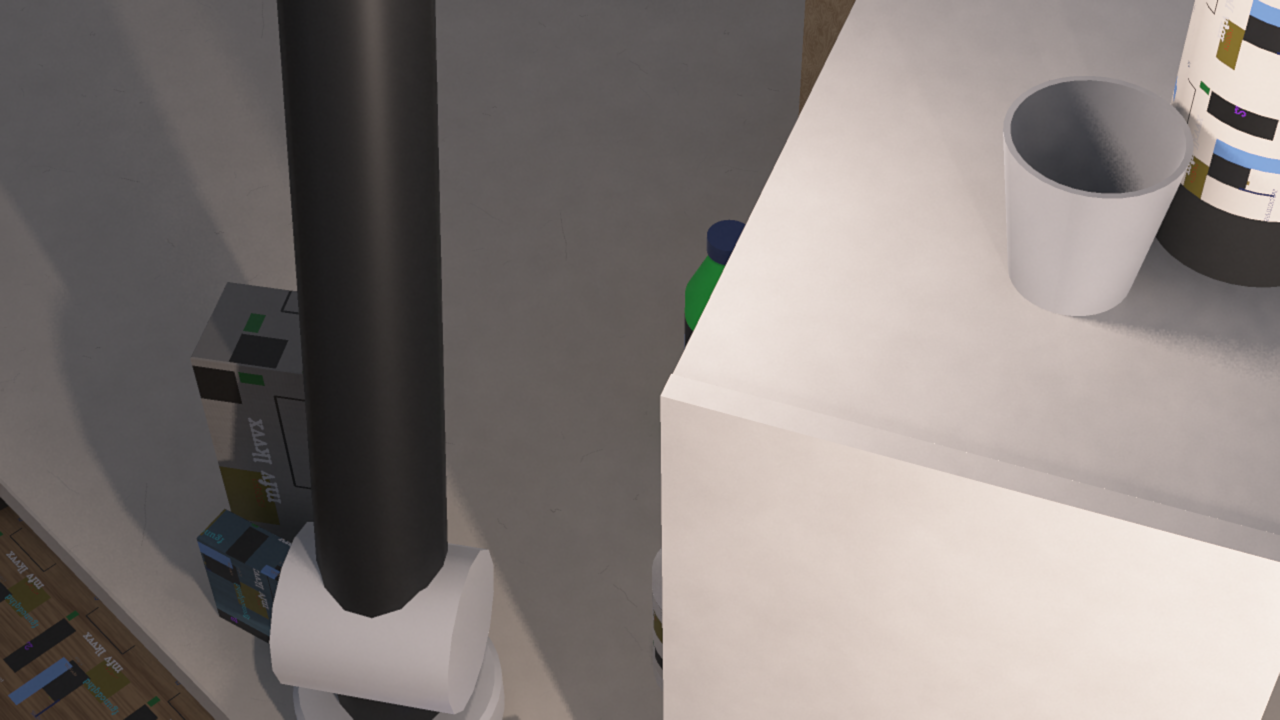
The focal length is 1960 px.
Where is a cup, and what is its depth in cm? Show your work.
Location: (1095, 153)
Opposite edges: (1023, 296), (1124, 81)
Size in the image = √((1124 - 1023)² + (296 - 81)²) = 238 px
Real size ≈ 10.2 cm
Depth = focal length × real size / size in the image = 1960 × 10.2 / 238 = 84.0 cm
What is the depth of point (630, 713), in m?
1.247
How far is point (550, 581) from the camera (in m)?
1.319
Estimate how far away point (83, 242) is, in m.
1.551
